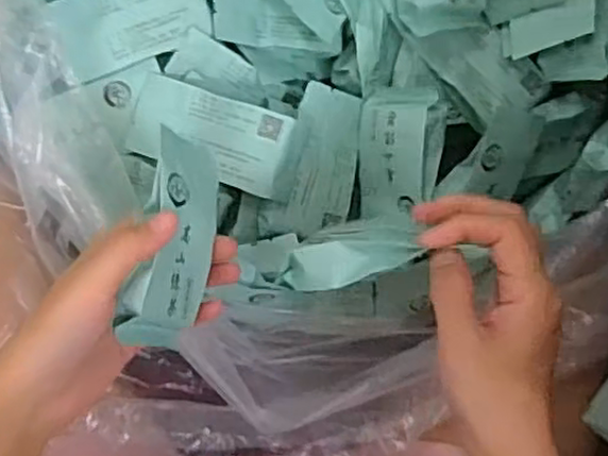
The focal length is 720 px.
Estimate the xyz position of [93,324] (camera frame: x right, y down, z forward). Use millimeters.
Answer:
(-103, 47, 346)

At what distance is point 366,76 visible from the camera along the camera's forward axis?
51.4 centimetres

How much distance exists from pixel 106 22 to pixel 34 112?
9.1 cm

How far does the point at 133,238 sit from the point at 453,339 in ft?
0.527

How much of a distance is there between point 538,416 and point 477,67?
0.872 ft

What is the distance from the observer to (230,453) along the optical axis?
0.454 meters

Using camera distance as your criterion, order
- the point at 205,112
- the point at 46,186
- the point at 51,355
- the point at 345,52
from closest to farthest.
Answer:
1. the point at 51,355
2. the point at 46,186
3. the point at 205,112
4. the point at 345,52

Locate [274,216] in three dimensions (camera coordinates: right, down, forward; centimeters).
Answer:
(-2.0, -0.8, 49.7)

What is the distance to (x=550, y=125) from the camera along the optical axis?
0.530 metres

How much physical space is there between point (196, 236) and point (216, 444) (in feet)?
0.464

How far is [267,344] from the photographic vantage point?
48.6 centimetres

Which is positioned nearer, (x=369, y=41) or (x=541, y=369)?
(x=541, y=369)

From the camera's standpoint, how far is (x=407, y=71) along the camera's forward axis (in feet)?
1.713

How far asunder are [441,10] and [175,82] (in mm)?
182

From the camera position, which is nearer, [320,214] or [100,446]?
[100,446]

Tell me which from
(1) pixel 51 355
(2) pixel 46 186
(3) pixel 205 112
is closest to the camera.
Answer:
(1) pixel 51 355

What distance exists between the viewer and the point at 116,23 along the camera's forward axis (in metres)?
0.470

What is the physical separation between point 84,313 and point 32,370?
0.035 meters

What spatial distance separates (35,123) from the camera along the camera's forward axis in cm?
41.4

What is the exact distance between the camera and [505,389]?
0.342 meters

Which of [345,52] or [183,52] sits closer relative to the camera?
[183,52]

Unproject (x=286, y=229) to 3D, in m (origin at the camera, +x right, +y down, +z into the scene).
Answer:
(-0.012, 0.001, 0.497)

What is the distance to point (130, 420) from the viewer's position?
45.1cm
